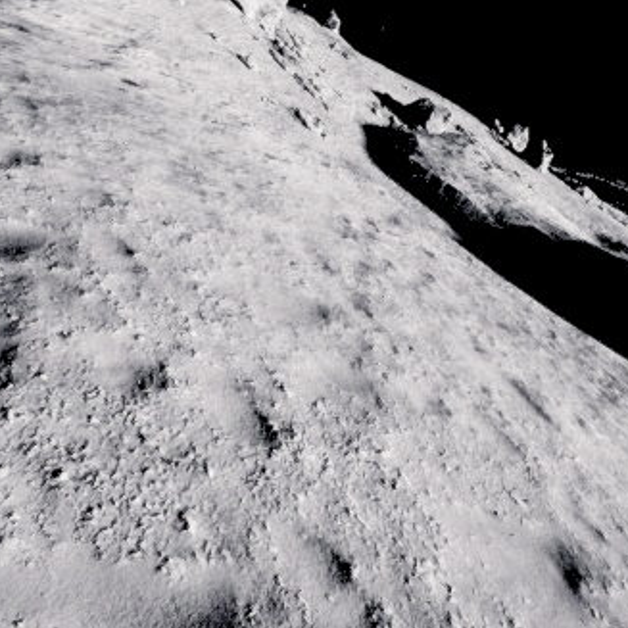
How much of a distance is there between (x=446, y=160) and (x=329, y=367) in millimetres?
29341

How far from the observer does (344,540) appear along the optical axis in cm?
430

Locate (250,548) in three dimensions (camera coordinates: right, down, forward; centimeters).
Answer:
(-40, 149, 373)

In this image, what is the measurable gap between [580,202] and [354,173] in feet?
175

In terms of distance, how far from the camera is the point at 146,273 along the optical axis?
6352mm

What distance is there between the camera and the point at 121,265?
6.21 metres

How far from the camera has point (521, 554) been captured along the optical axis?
559 cm

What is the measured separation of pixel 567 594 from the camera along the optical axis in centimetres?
539

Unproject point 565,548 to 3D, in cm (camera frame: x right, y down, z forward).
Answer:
(236, 229, 619)

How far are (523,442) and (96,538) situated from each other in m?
6.39

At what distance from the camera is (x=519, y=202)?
3425 centimetres

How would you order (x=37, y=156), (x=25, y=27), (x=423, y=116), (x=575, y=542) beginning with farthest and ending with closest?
1. (x=423, y=116)
2. (x=25, y=27)
3. (x=37, y=156)
4. (x=575, y=542)

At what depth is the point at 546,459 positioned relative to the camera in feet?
26.9

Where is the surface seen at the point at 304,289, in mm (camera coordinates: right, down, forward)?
(-204, -301, 8910)

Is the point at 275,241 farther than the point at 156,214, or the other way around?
the point at 275,241

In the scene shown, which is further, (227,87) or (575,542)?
(227,87)

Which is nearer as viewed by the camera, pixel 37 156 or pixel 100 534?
pixel 100 534

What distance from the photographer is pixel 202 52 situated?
83.0ft

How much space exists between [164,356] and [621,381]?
1823 cm

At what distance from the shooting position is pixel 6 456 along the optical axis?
3.32 meters

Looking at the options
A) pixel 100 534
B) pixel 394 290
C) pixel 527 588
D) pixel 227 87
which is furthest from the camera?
pixel 227 87

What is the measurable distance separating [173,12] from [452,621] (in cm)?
2806

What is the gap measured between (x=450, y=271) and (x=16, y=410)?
1644 cm
